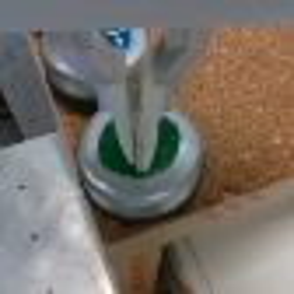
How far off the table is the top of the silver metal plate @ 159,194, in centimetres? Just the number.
3.5
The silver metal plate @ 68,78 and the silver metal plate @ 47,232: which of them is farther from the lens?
silver metal plate @ 47,232
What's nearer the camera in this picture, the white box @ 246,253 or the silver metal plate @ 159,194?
silver metal plate
